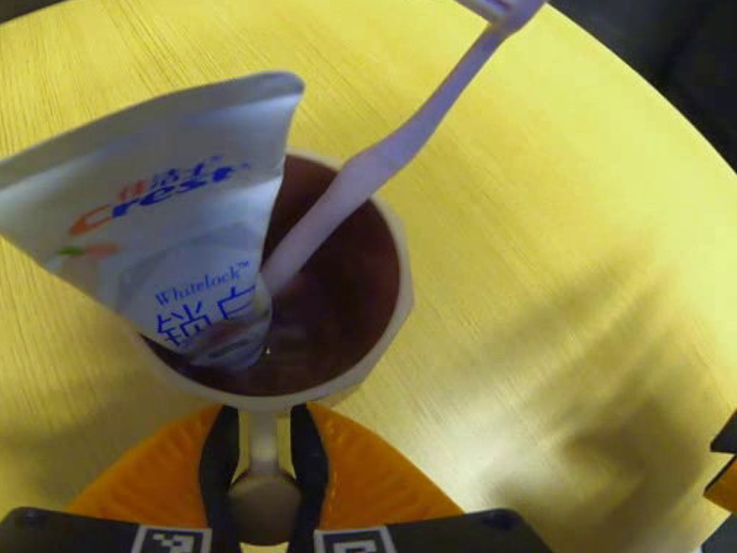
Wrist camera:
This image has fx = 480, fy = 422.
### The point at [326, 518] and the point at [448, 463]: which is further from the camera?
The point at [448, 463] is the more distant one.

### Could you check which is nearer to the camera, the point at [445, 206] or the point at [388, 62]?
The point at [445, 206] sits closer.

### how far is the point at [445, 206] from the point at [326, 518] in real life
approx 23.8 cm

